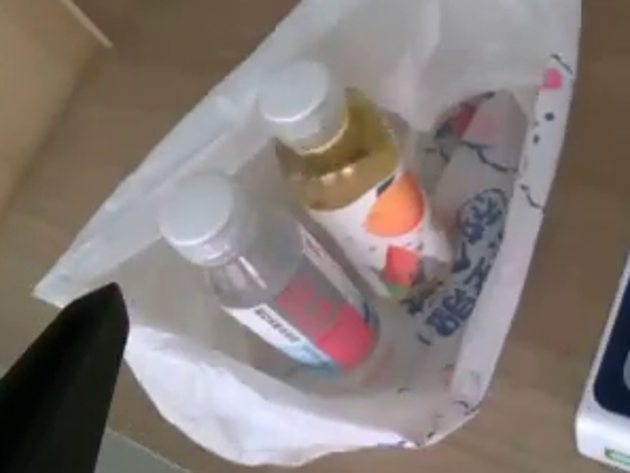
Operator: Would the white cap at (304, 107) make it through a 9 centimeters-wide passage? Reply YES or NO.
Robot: YES.
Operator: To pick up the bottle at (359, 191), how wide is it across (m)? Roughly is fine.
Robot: Something like 0.06 meters.
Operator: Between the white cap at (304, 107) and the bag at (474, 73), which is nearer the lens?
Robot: The white cap, I think.
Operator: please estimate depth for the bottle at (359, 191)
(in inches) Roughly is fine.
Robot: Around 14 inches.
